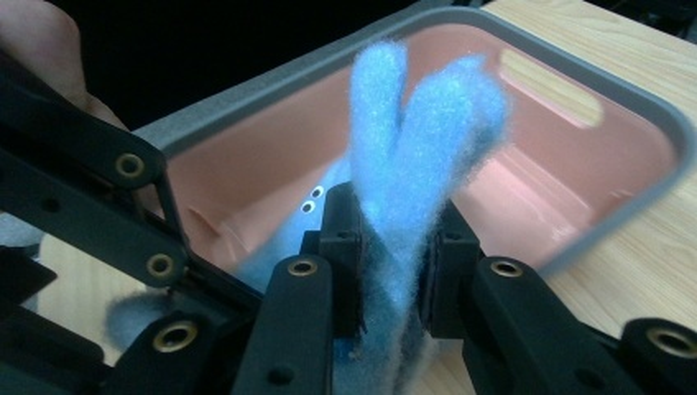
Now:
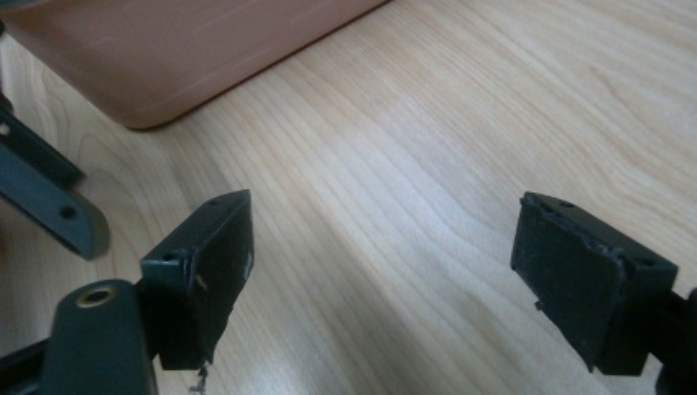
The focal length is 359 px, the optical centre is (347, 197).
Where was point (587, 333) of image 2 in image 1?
on the gripper
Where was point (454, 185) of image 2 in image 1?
out of view
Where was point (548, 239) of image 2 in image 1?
on the gripper
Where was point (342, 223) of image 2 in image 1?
out of view
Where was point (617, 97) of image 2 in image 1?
out of view
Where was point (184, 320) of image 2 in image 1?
on the gripper
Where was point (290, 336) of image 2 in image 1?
out of view
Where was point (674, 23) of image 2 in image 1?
out of view
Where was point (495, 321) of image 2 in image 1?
out of view
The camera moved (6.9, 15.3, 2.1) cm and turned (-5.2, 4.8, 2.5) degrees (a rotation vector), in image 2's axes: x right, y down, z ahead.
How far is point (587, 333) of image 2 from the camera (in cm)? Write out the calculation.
Same point in image 1: it moves with the camera, so can't triangulate
Estimated depth ≈ 7.0 cm
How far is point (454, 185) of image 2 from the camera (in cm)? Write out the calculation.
Same point in image 1: out of view, so can't triangulate
Estimated depth ≈ 14.8 cm
